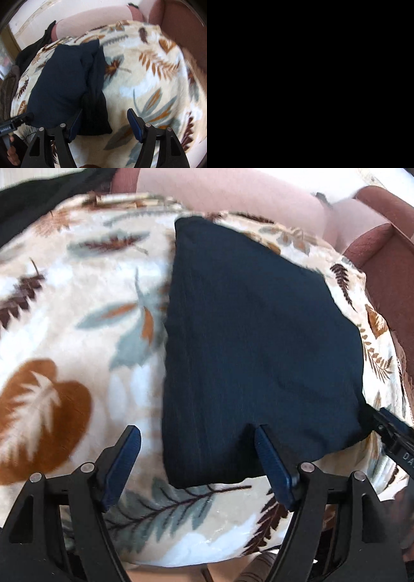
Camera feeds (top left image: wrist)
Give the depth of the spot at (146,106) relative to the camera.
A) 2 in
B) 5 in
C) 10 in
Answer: B
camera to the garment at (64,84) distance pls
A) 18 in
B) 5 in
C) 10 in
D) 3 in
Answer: B
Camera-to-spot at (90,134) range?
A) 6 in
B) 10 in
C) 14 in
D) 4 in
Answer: D
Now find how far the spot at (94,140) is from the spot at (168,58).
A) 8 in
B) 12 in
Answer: B
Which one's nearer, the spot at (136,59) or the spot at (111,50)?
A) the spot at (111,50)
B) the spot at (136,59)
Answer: B
